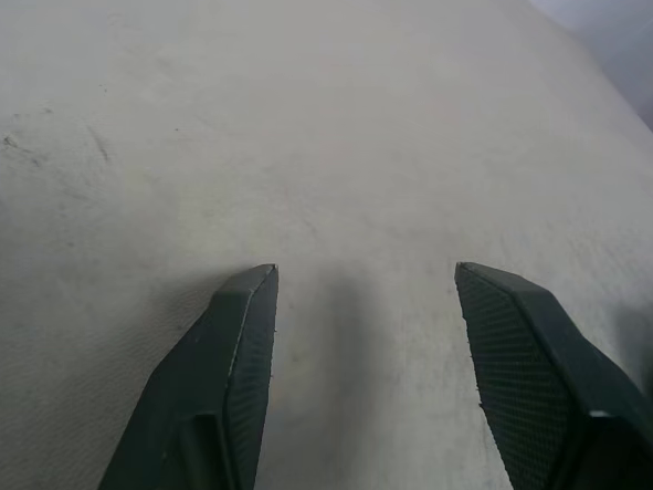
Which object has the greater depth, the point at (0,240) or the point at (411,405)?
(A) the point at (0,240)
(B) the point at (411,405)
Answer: (B) the point at (411,405)
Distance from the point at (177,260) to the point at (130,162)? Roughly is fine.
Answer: 3cm
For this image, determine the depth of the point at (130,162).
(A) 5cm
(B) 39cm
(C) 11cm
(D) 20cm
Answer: (C) 11cm
